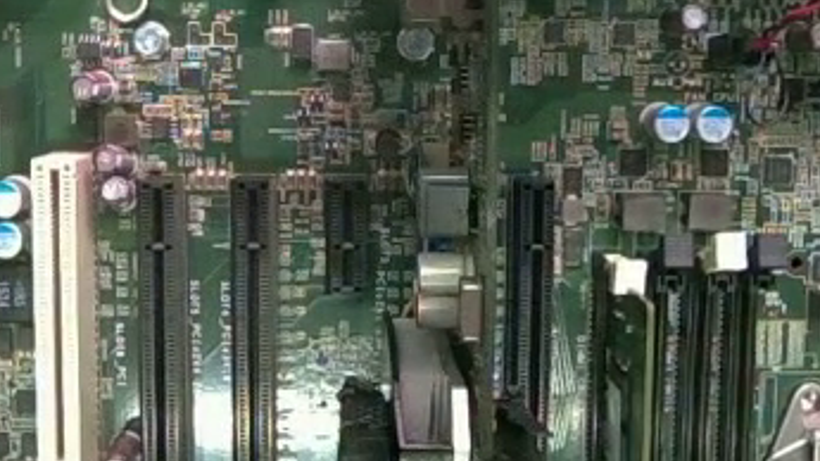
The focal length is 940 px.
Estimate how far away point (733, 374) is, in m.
0.213
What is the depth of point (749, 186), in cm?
21.3
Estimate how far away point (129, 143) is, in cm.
20.7
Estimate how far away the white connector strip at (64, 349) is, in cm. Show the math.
Real size ≈ 1.2 cm
Edge pixels: (37, 350), (96, 349)
Size in pixels = √((96 - 37)² + (350 - 349)²) = 59 px
Distance from the camera = focal length · real size / size in pixels = 940 · 1.2 / 59 = 19.1 cm
